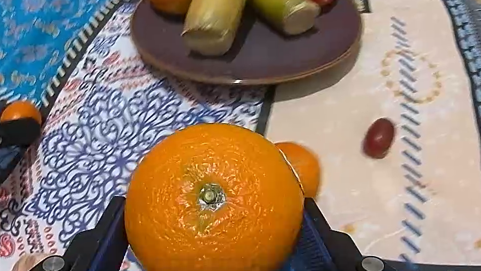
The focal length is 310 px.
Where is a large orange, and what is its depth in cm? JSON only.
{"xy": [214, 197], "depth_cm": 8.8}
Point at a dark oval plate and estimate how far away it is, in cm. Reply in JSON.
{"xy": [262, 57], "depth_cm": 22.0}
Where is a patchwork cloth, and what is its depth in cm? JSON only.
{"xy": [468, 193], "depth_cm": 14.6}
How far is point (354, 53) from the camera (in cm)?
21.9
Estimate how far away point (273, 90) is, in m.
0.203
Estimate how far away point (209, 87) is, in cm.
21.4
